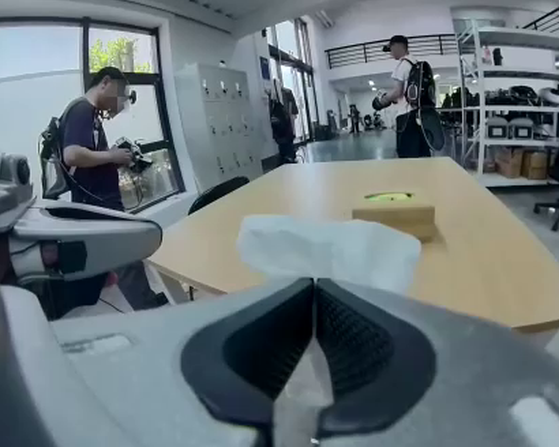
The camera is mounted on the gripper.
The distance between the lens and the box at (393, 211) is 33 centimetres.
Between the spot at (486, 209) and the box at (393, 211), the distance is 31 centimetres.
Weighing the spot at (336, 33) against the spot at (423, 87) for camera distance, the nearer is the spot at (423, 87).
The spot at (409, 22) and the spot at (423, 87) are 463 centimetres apart.
